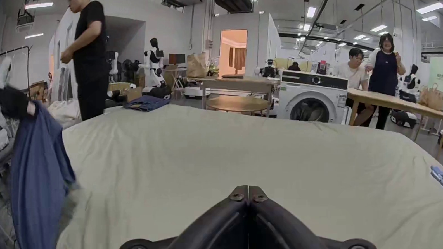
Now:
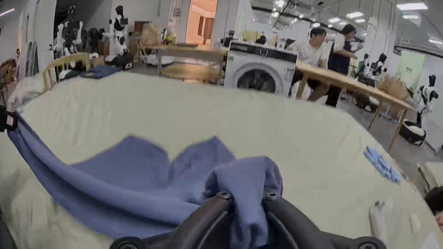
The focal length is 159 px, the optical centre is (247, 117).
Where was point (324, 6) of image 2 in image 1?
[347, 24]
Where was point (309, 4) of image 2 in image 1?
[333, 24]
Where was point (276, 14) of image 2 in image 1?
[302, 39]
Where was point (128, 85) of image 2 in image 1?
[185, 120]
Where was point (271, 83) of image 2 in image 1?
[322, 111]
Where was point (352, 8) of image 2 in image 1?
[375, 22]
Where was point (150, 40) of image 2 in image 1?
[195, 72]
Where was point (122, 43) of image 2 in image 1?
[159, 75]
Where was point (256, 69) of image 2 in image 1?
[308, 98]
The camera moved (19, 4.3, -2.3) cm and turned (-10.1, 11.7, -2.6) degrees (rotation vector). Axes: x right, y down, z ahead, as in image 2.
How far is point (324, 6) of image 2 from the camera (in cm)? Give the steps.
Match in image 1: (347, 24)
Lens distortion: too large to triangulate
Depth ≈ 620.4 cm
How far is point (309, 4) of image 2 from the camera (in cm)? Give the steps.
Match in image 1: (333, 24)
Lens distortion: too large to triangulate
Depth ≈ 635.1 cm
